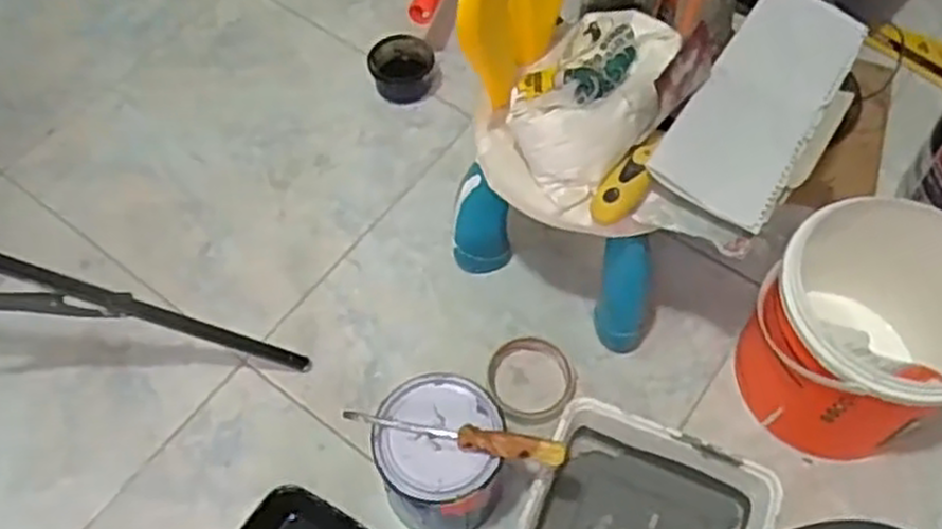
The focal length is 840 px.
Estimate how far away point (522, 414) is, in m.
0.822
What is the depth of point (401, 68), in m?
0.997
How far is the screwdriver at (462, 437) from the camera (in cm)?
67.5
